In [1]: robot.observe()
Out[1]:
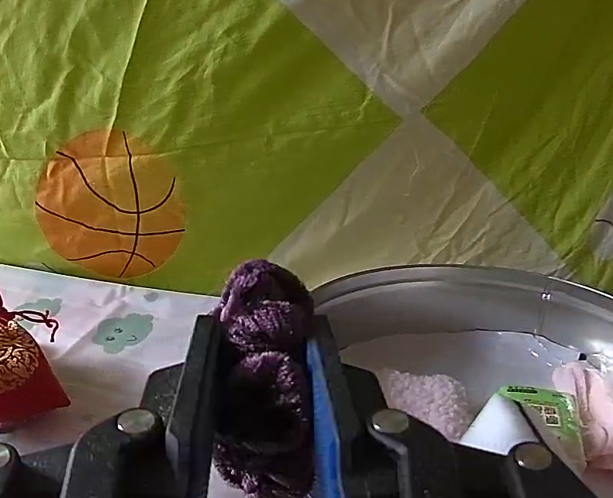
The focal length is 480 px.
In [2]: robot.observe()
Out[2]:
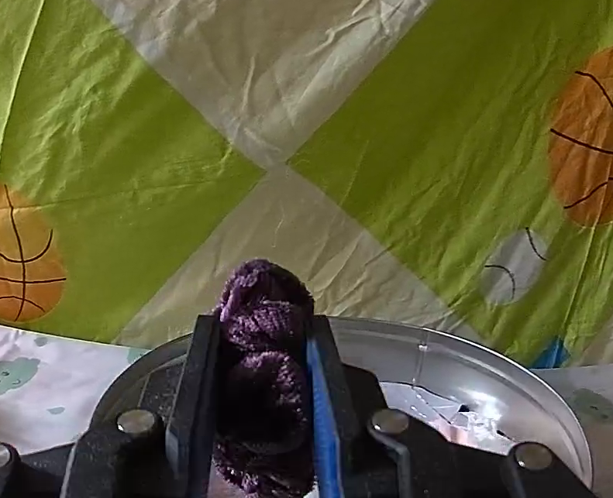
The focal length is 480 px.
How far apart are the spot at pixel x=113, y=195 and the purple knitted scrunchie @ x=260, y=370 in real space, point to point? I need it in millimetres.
About 295 mm apart.
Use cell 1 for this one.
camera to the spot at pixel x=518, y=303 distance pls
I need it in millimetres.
358 mm.
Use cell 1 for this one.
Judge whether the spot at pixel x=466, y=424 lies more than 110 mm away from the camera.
Yes
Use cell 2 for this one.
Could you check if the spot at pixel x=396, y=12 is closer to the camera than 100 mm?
No
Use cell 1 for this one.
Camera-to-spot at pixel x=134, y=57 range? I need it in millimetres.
Looks like 334 mm.
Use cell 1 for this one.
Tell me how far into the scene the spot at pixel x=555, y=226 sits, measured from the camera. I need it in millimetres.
Around 383 mm.
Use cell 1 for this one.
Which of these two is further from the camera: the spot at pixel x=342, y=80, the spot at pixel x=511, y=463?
I'd go with the spot at pixel x=342, y=80.
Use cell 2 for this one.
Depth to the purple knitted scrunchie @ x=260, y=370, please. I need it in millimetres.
Looks like 104 mm.
